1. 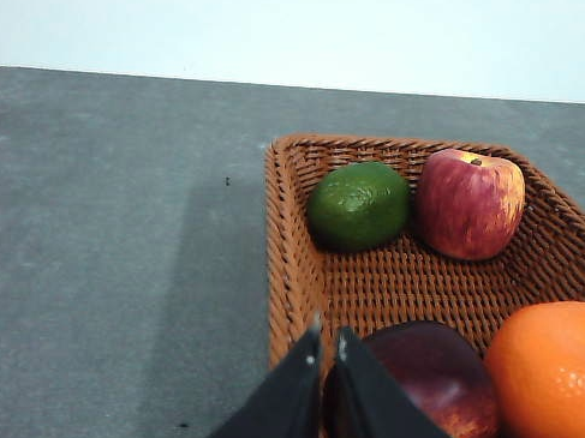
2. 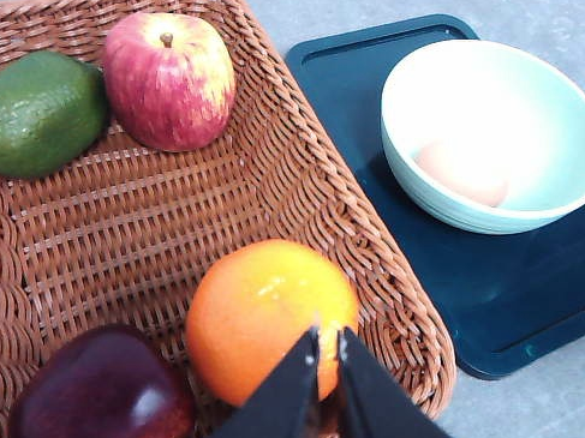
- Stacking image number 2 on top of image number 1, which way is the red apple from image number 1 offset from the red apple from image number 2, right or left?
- Right.
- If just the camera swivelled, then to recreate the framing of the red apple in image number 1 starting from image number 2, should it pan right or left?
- Left.
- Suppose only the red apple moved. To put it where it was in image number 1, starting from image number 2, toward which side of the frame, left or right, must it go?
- Right.
